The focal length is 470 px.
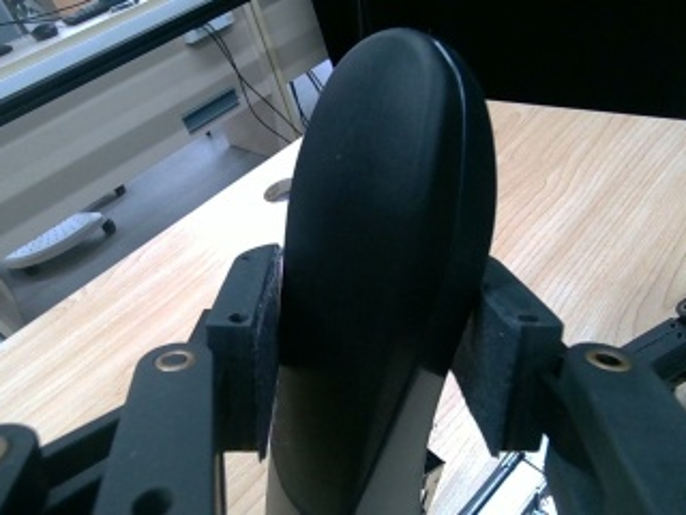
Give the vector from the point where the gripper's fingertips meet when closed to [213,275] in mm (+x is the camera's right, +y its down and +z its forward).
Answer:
(-130, 10, 337)

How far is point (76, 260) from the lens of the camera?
1.73 metres

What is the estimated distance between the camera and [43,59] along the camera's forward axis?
1072 millimetres

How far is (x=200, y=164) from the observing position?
2.10 m

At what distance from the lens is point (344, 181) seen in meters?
0.08

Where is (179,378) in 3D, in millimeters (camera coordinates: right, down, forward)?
(-23, 17, 64)

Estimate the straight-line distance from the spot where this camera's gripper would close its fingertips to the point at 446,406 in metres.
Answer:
0.20

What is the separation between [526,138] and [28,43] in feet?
4.78

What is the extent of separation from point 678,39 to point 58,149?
1.49m

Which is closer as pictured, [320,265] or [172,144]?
[320,265]

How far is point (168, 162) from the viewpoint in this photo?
2.21 meters

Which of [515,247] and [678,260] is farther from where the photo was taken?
[515,247]

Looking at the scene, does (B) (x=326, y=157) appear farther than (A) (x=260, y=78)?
No

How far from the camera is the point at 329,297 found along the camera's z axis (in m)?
0.09

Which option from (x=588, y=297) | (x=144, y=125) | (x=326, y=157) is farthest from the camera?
(x=144, y=125)

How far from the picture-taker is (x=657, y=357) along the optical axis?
0.23m

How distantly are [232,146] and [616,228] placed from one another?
199.1 centimetres

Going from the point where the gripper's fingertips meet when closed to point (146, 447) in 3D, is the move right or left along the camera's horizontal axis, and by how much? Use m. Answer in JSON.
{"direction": "left", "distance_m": 0.025}

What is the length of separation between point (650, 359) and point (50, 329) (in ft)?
1.64

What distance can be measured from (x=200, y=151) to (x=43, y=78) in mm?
1283

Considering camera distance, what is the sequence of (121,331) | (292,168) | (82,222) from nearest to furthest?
(121,331)
(292,168)
(82,222)

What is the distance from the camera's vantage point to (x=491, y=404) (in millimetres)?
83

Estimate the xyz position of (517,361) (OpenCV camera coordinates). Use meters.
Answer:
(0.028, 0.017, 0.076)

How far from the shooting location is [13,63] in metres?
1.12

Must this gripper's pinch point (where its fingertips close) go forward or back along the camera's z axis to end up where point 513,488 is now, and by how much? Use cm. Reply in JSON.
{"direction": "forward", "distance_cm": 10.1}

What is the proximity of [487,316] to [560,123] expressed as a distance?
48.2 cm

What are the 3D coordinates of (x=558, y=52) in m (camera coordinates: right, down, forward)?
(0.506, -0.484, 1.125)
